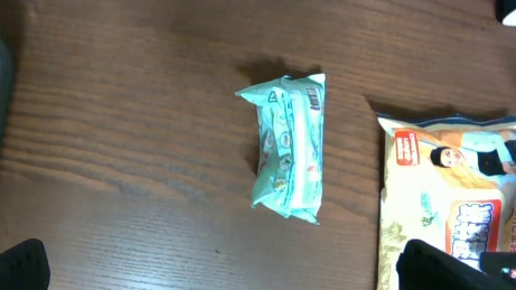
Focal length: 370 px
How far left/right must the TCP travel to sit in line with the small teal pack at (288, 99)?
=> right by 5.3 centimetres
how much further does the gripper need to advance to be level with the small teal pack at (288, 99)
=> approximately 19.3 centimetres
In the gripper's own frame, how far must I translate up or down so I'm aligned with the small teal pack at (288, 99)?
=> down by 2.8 centimetres
